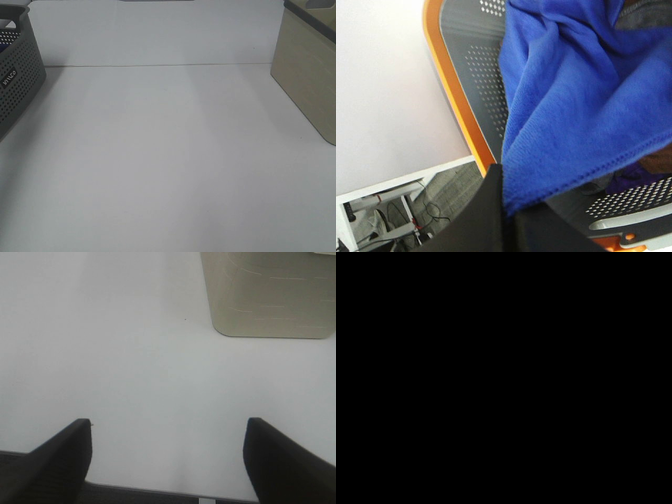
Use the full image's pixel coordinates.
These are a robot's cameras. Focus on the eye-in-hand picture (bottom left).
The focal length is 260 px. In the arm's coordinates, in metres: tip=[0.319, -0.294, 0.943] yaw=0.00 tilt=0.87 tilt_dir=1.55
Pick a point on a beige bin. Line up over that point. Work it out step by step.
Beige bin: at (267, 294)
Going straight down, the gripper lands at: (158, 484)
Error right in the picture ≈ 0.143 m
Error up in the picture ≈ 0.231 m
Picture right, in the arm's axes = (cos(yaw), sin(yaw)) = (cos(0.00), sin(0.00)) = (1.000, 0.000)
Picture up, in the arm's axes = (-sin(yaw), cos(yaw)) = (0.000, 1.000)
Move = error right * picture right + error up * picture up = 0.143 * (1.000, 0.000) + 0.231 * (0.000, 1.000) = (0.143, 0.231) m
New position = tip + move = (0.319, -0.294) + (0.143, 0.231) = (0.462, -0.063) m
Distance to move = sqrt(0.143^2 + 0.231^2) = 0.272 m
Lined up to begin with (within 0.02 m)? 0.272 >= 0.02, so no
